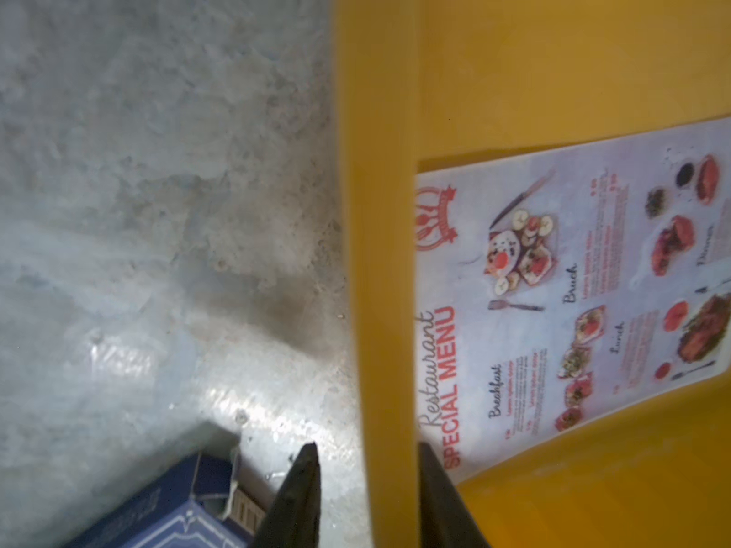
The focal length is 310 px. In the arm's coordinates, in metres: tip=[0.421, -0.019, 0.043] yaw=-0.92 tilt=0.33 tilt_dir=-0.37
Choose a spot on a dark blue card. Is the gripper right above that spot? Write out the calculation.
Dark blue card: at (170, 517)
Going straight down, the gripper lands at: (341, 384)
Error right in the image ≈ -0.063 m
Error up in the image ≈ -0.026 m
Image right, in the arm's axes = (cos(yaw), sin(yaw)) = (cos(-0.92), sin(-0.92)) = (0.606, -0.796)
Image up, in the arm's axes = (-sin(yaw), cos(yaw)) = (0.796, 0.606)
Move = error right · image right + error up · image up = -0.063 · (0.606, -0.796) + (-0.026) · (0.796, 0.606) = (-0.059, 0.034) m
New position = tip + move = (0.421, -0.019) + (-0.059, 0.034) = (0.362, 0.015) m
Length of the move = √((-0.059)² + 0.034²) = 0.068 m
Lined up (within 0.02 m)? 0.068 ≥ 0.02, so no
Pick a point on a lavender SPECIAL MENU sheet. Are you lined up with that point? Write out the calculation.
Lavender SPECIAL MENU sheet: at (597, 284)
Going straight down, the gripper lands at: (341, 384)
Error right in the image ≈ 0.121 m
Error up in the image ≈ 0.032 m
Image right, in the arm's axes = (cos(yaw), sin(yaw)) = (cos(-0.92), sin(-0.92)) = (0.606, -0.796)
Image up, in the arm's axes = (-sin(yaw), cos(yaw)) = (0.796, 0.606)
Move = error right · image right + error up · image up = 0.121 · (0.606, -0.796) + 0.032 · (0.796, 0.606) = (0.099, -0.077) m
New position = tip + move = (0.421, -0.019) + (0.099, -0.077) = (0.520, -0.096) m
Length of the move = √(0.099² + (-0.077)²) = 0.125 m
Lined up (within 0.02 m)? 0.125 ≥ 0.02, so no
